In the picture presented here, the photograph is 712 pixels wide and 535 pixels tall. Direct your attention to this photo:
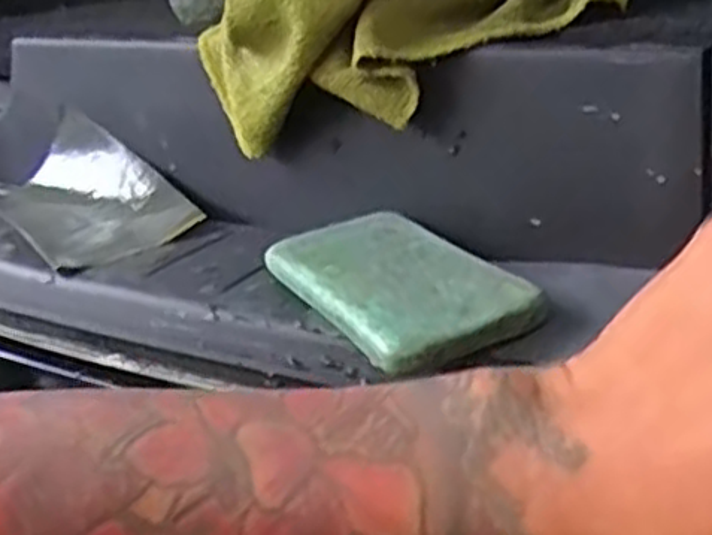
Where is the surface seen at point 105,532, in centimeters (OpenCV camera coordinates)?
(-5.6, 5.9, 21.4)

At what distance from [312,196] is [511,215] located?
0.296 ft

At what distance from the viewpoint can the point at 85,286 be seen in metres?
0.40

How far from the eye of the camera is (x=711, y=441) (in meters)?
0.19

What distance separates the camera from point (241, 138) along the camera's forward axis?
41.5cm

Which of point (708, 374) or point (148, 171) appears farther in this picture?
point (148, 171)

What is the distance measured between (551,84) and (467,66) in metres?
0.03

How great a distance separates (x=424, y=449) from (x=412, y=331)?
0.08 metres

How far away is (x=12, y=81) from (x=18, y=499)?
360 mm

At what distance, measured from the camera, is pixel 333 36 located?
375mm

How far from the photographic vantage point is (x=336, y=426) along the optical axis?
22.3 centimetres

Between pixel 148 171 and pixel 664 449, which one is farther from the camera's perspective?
pixel 148 171

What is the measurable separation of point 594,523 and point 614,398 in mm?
28

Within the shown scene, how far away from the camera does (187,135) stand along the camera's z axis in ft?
1.48

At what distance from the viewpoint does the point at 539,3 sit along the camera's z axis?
0.39 meters

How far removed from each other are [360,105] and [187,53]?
103 mm

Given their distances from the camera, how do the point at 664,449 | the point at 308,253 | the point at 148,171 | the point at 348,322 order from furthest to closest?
the point at 148,171 > the point at 308,253 > the point at 348,322 > the point at 664,449

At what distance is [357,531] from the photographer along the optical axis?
0.689 ft

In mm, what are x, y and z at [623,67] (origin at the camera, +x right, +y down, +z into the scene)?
(91, -68, 335)

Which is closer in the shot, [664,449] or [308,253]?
[664,449]

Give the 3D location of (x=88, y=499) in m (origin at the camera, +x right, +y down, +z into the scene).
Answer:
(-0.060, 0.052, 0.215)

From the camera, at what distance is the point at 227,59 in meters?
0.41

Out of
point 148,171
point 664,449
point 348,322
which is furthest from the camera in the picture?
point 148,171
